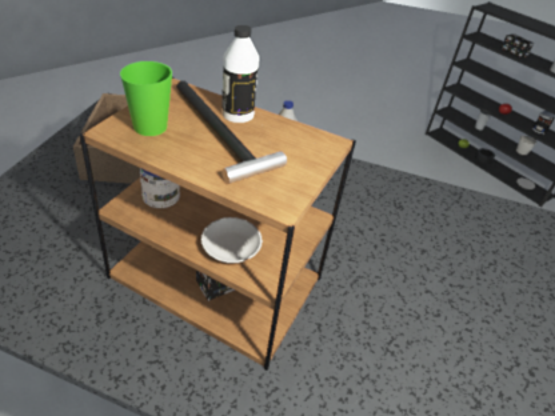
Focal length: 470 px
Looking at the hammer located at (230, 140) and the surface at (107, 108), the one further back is the surface at (107, 108).
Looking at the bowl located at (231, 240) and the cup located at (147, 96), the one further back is the bowl.
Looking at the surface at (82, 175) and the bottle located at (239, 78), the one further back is the surface at (82, 175).
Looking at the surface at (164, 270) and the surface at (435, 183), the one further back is the surface at (435, 183).
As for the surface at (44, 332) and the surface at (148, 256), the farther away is the surface at (148, 256).
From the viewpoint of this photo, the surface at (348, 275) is 119.4 cm away.
